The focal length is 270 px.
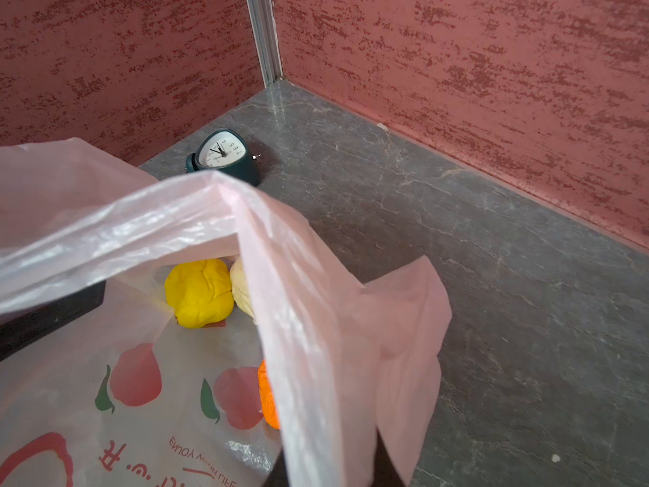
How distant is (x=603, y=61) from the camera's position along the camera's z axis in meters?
0.283

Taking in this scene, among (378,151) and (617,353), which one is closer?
(617,353)

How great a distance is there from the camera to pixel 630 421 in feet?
0.846

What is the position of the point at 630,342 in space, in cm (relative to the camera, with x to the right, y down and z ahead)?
(32.9, 10.0, 29.2)

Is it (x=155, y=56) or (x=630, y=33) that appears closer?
(x=630, y=33)

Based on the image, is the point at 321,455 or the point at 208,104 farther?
the point at 208,104

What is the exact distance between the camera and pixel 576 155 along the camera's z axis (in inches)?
13.90

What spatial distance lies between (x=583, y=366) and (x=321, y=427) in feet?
1.164

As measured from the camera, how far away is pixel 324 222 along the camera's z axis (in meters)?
0.397

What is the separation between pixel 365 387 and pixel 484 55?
42.8 cm

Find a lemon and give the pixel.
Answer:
[199,292]

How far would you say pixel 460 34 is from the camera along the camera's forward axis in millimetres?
354

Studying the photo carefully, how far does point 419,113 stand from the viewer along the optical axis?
0.469 meters

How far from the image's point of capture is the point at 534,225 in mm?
375

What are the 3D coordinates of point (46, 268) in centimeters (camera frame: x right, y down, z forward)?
(-7.6, 0.6, 7.6)

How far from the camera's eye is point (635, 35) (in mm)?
258

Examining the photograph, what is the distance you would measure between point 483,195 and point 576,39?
187 mm

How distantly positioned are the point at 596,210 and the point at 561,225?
0.058 metres
